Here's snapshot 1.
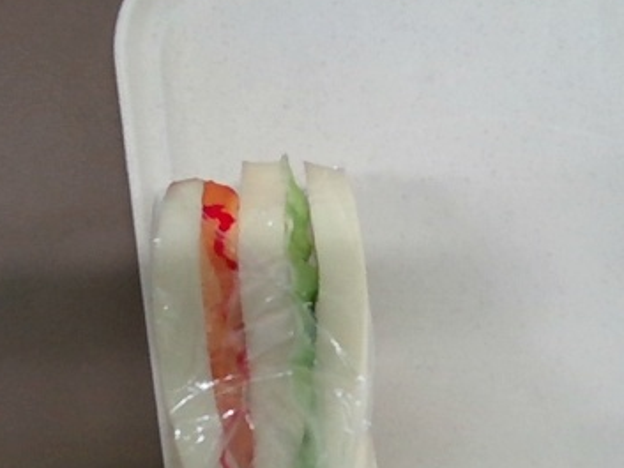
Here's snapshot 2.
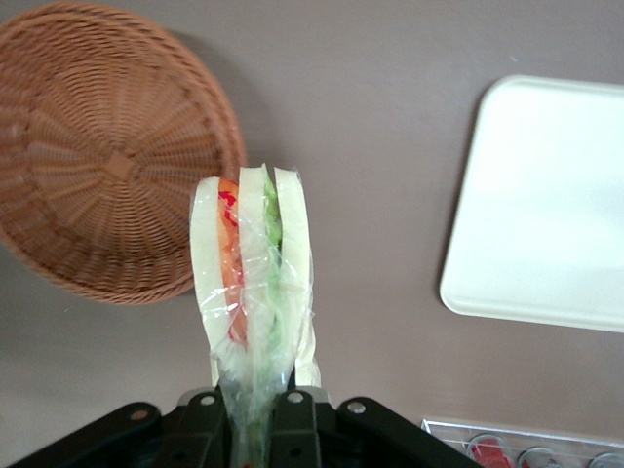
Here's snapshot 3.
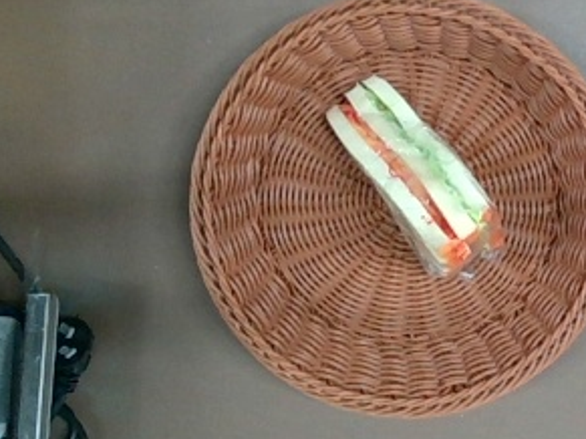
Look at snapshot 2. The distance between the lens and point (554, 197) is 41.4 centimetres.
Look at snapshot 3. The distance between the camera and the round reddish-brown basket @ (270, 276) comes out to 58.2 centimetres.
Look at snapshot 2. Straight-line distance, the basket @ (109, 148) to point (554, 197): 49.2 centimetres.
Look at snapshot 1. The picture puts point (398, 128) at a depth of 22.0 centimetres.
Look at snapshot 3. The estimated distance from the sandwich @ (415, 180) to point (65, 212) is 28.0 centimetres.
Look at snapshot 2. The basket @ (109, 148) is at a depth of 41.0 centimetres.
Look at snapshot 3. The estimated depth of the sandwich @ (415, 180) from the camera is 47.0 centimetres.
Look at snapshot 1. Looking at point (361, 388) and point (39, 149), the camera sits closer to point (361, 388).
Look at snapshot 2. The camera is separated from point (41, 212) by 42.7 centimetres.
